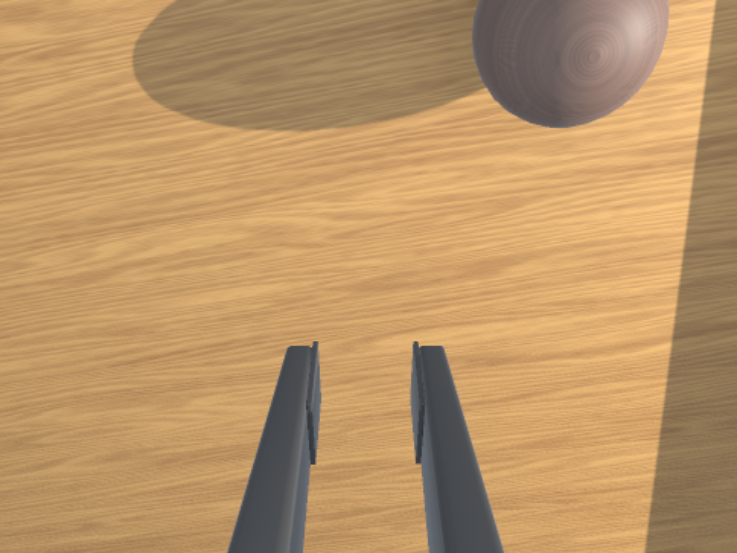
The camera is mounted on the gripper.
The lateral move that lines the hand up with the ball at <567, 55> is 6.4 centimetres right.
The lateral move that lines the hand up with the point at <86, 47> is 11.4 centimetres left.
The lateral move that lines the hand up with the point at <49, 40> is 12.8 centimetres left.
The lateral move that lines the hand up with the point at <681, 512> is 22.5 centimetres right.
The forward distance from the fingertips along the gripper's pointing direction to the point at <681, 512> is 18.3 centimetres.
